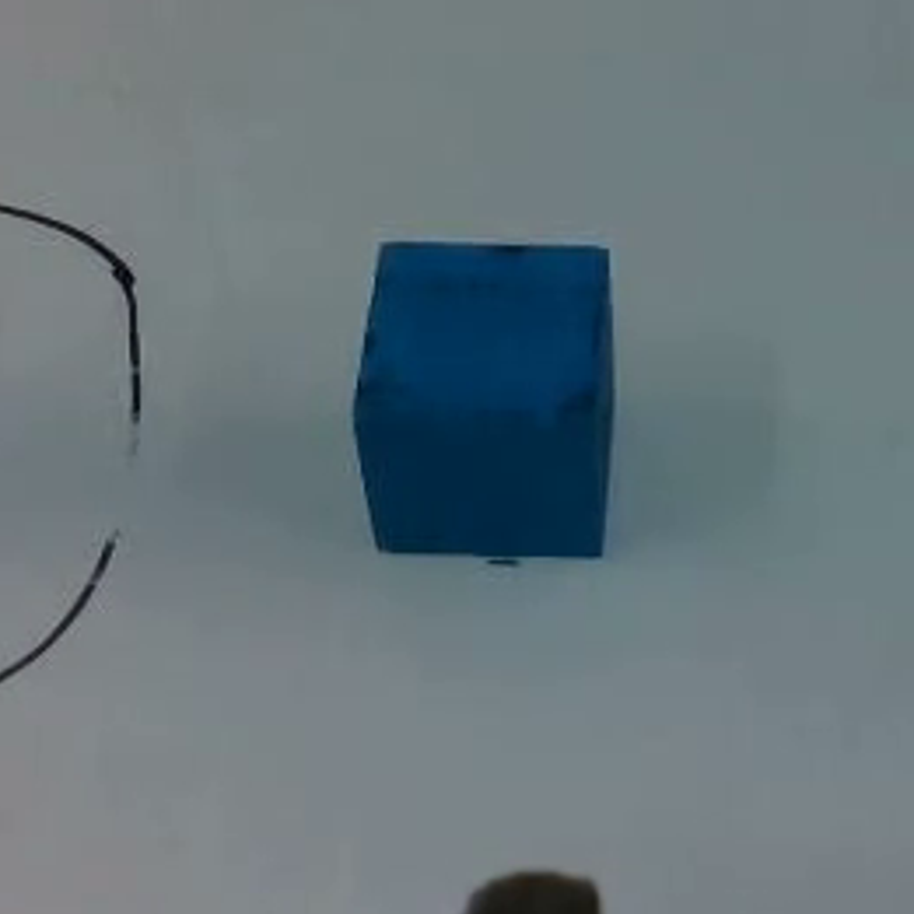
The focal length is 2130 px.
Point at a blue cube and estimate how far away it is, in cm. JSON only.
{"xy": [481, 397], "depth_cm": 42.7}
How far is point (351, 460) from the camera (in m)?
0.49
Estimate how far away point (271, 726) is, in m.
0.44
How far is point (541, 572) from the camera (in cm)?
46.5
